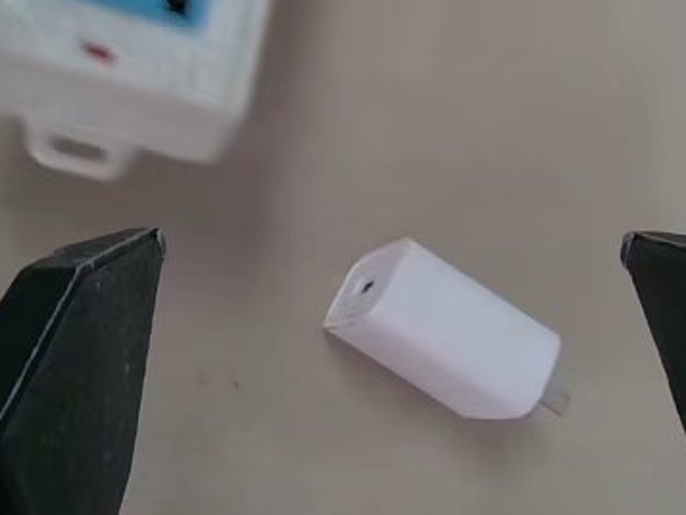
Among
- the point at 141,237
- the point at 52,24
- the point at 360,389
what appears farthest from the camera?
the point at 360,389

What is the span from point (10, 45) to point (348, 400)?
0.113 meters

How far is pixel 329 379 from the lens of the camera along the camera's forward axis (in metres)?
0.193

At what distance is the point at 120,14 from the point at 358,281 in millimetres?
88

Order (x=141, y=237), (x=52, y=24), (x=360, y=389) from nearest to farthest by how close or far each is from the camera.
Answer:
(x=141, y=237) → (x=52, y=24) → (x=360, y=389)

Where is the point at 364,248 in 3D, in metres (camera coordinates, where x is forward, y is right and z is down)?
(0.203, 0.006, -0.003)

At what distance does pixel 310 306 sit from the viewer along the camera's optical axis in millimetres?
195

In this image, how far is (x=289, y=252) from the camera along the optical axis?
0.194m

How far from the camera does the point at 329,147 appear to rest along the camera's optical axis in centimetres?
20.5

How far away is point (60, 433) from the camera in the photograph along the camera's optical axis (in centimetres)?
6.9

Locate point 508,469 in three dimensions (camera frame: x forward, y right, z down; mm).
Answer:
(203, 43, 55)

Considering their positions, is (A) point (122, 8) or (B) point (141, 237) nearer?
(B) point (141, 237)

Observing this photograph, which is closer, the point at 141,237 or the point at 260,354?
the point at 141,237

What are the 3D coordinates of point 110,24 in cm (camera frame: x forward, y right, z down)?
(14.6, -4.6, -4.6)

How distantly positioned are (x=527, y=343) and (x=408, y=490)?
48mm

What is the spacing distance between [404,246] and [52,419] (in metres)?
0.132

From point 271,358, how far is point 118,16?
8.8 centimetres

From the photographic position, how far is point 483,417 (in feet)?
0.668

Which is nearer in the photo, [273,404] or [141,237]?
[141,237]

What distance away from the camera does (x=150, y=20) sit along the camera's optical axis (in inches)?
5.87

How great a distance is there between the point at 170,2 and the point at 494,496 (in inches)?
5.70

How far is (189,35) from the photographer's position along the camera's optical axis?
0.152m

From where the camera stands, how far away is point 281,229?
0.639 feet
